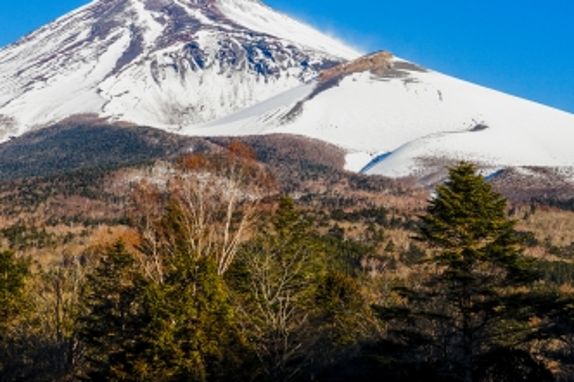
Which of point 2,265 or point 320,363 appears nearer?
point 320,363

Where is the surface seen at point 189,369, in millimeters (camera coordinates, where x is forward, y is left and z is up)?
(30558, 3026, -5508)

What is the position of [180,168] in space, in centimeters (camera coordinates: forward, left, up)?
(4007, 433, 91)

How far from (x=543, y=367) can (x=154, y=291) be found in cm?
1331

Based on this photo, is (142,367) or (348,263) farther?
(348,263)

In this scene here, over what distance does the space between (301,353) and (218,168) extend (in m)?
7.94

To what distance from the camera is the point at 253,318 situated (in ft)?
118

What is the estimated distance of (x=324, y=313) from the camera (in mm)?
41145

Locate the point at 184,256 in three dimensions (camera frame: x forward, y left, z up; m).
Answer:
(32.65, 3.41, -2.18)

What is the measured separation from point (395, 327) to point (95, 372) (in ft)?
44.4

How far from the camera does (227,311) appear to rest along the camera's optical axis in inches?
1274

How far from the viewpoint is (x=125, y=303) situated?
3531 cm

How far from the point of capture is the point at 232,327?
32016 mm

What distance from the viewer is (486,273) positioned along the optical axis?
36.3 m

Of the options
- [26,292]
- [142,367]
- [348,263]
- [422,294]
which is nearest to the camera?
[142,367]

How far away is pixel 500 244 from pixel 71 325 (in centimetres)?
1885

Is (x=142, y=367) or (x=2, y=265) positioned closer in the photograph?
(x=142, y=367)

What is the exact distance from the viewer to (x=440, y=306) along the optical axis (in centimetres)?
3928

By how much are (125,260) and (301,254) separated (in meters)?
7.16

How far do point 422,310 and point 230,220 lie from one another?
850cm

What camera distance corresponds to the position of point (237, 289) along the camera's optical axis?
1508 inches

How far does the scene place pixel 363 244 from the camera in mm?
80057

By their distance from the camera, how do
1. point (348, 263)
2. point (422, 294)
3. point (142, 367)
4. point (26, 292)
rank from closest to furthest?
point (142, 367), point (422, 294), point (26, 292), point (348, 263)
